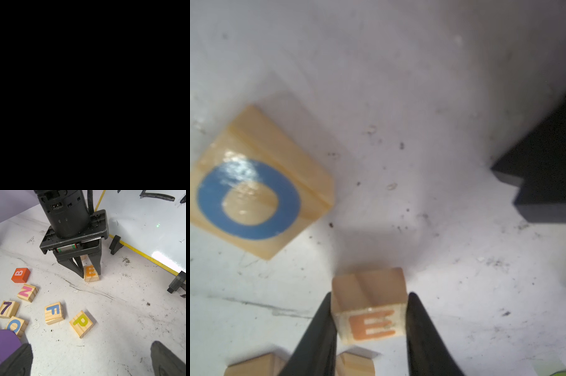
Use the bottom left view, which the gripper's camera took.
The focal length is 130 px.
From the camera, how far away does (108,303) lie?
244 mm

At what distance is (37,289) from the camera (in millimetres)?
273

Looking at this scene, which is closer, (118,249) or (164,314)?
(164,314)

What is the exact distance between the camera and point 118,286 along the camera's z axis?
0.850 ft

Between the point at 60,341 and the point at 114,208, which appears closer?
the point at 60,341

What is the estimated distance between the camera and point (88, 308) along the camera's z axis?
24.4 cm

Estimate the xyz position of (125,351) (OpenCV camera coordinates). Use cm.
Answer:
(4.8, 9.6, 20.3)

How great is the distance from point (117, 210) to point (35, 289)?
0.803 feet

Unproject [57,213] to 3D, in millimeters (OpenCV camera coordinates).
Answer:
(-44, -79, 153)

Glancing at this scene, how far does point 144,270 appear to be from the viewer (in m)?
0.270

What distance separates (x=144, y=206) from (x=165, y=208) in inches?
1.55

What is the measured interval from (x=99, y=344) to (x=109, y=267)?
0.146m

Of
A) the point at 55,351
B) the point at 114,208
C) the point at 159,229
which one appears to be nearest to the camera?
the point at 55,351

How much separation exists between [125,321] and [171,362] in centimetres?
15.0

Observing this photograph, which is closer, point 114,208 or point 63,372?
point 63,372

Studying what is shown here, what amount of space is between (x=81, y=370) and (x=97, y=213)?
0.739ft

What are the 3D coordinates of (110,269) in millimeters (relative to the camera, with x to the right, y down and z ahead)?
(39, -28, 281)

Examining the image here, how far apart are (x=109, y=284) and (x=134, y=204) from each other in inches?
6.55

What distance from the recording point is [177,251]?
0.733 ft

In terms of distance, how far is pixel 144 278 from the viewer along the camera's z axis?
0.855 feet

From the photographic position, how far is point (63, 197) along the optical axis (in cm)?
14.0

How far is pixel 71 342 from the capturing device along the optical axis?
0.218m

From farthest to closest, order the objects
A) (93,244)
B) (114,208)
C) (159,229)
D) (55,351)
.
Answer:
(114,208) → (159,229) → (55,351) → (93,244)
